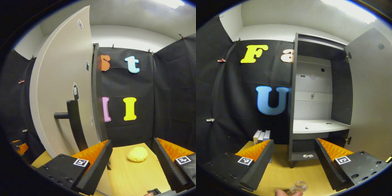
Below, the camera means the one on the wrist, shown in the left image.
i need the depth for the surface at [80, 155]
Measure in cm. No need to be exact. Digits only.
9
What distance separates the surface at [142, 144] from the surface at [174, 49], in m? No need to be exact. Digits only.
1.15
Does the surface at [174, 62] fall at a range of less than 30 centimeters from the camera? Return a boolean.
False
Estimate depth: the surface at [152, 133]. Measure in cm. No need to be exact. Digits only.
88
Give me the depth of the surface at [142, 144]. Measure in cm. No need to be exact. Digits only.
70
